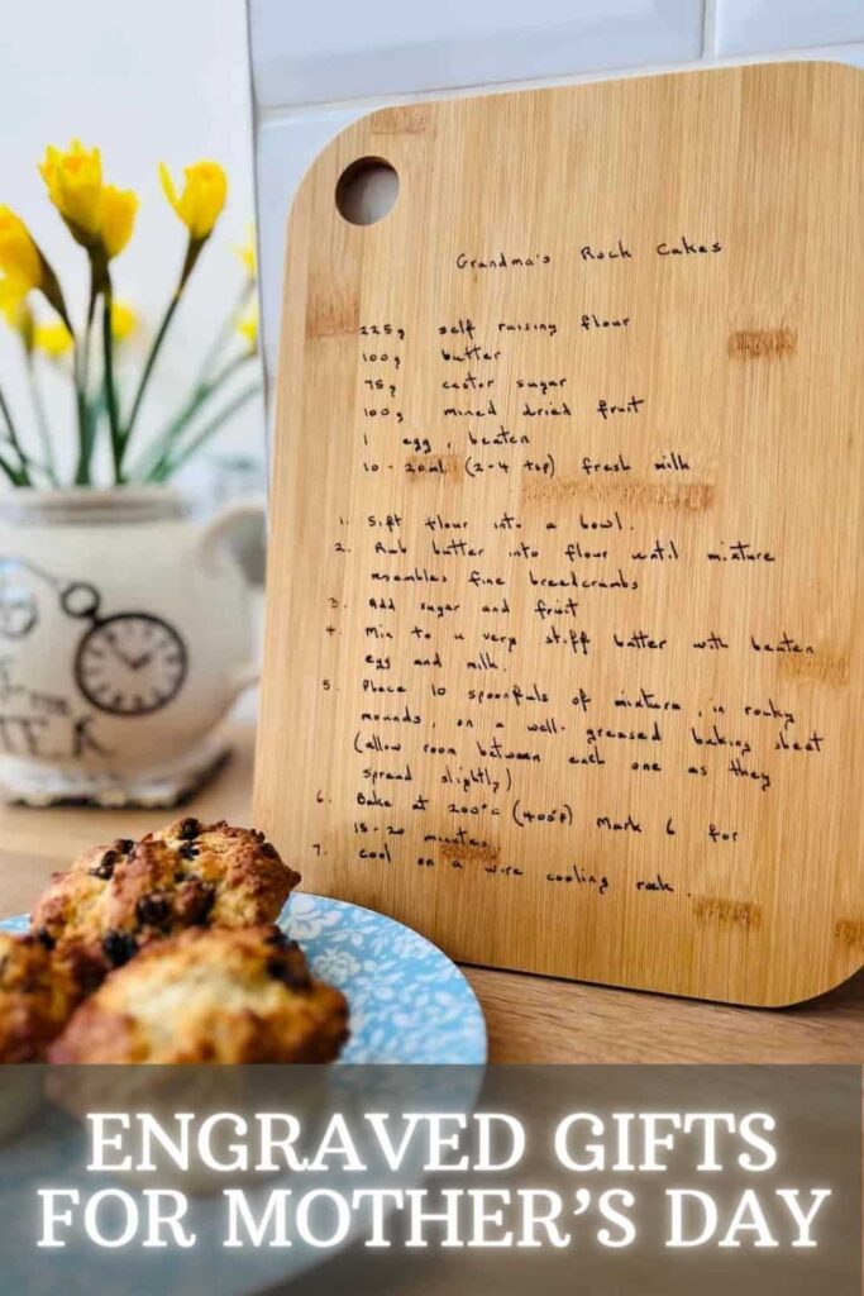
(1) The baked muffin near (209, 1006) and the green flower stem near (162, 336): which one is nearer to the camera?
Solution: baked muffin
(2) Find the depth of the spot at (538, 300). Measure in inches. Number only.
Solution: 17.7
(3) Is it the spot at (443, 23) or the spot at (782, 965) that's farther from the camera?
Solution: spot at (443, 23)
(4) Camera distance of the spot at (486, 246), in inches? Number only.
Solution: 17.9
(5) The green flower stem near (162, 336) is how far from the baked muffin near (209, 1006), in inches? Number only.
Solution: 10.6
